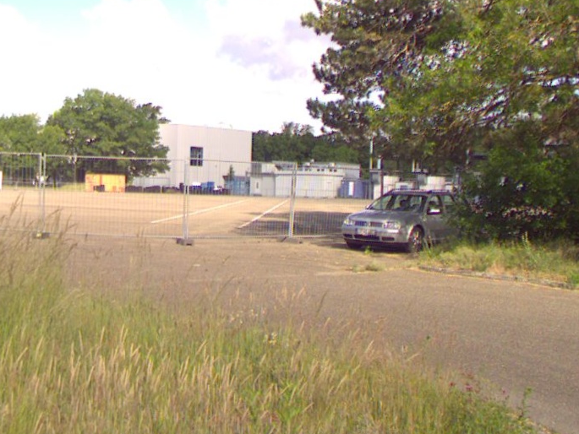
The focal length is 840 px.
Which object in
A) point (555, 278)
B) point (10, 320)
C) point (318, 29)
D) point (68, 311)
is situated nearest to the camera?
point (10, 320)

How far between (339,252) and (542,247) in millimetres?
4369

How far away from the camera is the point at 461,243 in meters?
18.5

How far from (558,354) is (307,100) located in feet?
57.6

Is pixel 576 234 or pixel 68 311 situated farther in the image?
pixel 576 234

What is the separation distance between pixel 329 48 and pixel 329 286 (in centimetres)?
1383

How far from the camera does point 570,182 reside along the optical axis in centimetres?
1785

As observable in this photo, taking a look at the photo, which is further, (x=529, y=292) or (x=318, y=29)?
(x=318, y=29)

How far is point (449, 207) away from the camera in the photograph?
862 inches

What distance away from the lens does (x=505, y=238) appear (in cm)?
1944

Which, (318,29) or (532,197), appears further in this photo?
(318,29)

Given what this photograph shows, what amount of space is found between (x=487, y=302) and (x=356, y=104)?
1360 cm

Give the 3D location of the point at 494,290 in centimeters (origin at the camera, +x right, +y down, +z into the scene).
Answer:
(290, 104, 1347)

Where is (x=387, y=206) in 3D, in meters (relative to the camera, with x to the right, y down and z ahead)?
(2.20, -0.25, 21.02)

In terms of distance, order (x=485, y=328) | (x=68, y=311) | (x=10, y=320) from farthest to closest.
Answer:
(x=485, y=328)
(x=68, y=311)
(x=10, y=320)

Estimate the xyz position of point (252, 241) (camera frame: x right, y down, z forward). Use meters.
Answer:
(-0.96, 0.57, 21.07)

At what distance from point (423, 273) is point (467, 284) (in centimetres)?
181

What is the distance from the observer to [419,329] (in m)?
9.45

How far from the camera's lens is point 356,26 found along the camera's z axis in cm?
2583

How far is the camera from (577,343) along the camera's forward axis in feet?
30.3

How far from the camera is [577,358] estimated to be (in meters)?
8.48

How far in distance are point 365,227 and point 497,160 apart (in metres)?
3.83

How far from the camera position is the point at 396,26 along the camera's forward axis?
2425 centimetres
